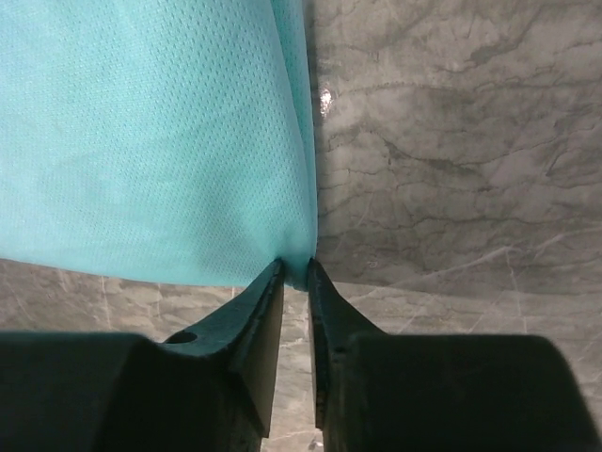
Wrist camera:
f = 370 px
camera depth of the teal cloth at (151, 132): 116 millimetres.
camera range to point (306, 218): 127 millimetres.
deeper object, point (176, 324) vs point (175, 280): Point (176, 324).
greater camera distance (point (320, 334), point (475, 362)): Point (320, 334).
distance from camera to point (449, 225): 119 millimetres.
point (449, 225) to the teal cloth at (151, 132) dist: 100 millimetres.
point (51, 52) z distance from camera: 109 millimetres.
